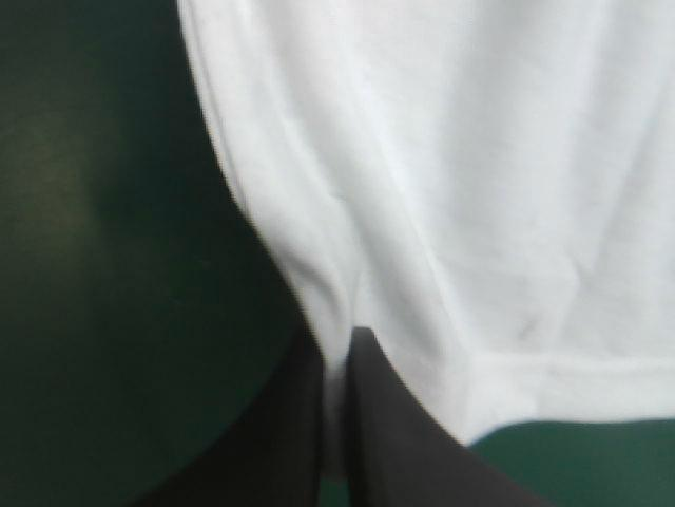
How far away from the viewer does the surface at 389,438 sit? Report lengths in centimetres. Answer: 7.4 cm
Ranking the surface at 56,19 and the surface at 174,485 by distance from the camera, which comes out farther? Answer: the surface at 56,19
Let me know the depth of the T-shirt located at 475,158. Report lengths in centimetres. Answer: 12.7 cm
